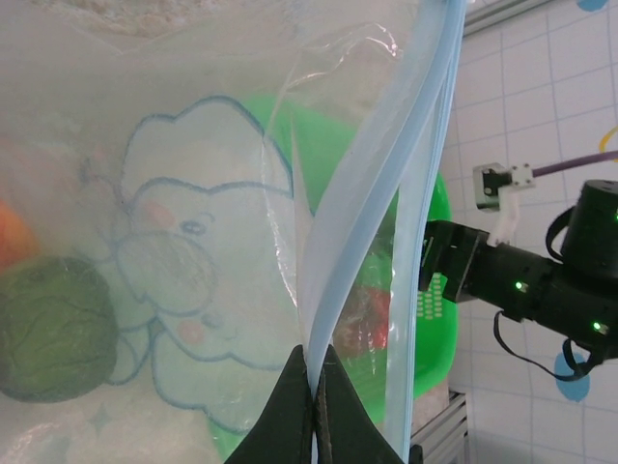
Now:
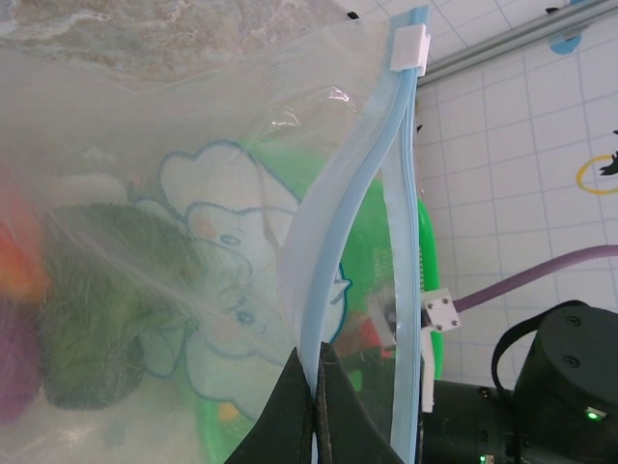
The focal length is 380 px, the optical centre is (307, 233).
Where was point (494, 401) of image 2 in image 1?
moved
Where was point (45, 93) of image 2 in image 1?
[26, 41]
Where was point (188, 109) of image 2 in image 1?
[189, 66]
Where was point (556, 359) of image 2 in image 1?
moved
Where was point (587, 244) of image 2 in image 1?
hidden
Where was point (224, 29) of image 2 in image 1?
out of view
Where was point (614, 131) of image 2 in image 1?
out of view
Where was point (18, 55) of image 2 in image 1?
out of view
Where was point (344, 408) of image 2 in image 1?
on the gripper
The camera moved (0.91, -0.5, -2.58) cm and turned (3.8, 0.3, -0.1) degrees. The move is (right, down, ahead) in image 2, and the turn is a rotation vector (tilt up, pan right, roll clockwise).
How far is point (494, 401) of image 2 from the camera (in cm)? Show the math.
In image 1: it moved, so can't triangulate
Depth ≈ 23.1 cm
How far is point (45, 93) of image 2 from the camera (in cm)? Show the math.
In image 1: (26, 41)
Lens distortion: small
Without the rotation = (26, 41) rotated by (-3.8, -0.3, 0.1) degrees = (32, 71)
Disparity in y = 71 − 93 = -22 px
Pixels from centre = 71 − 233 = -162 px
Depth = (focal length × move down − pixels from centre × move ahead) ÷ disparity = (380 × (-0.5) − (-162) × (-2.58)) ÷ (-22) = (-190 − 417.96) ÷ (-22) = -607.96 ÷ (-22) = 27.6 cm
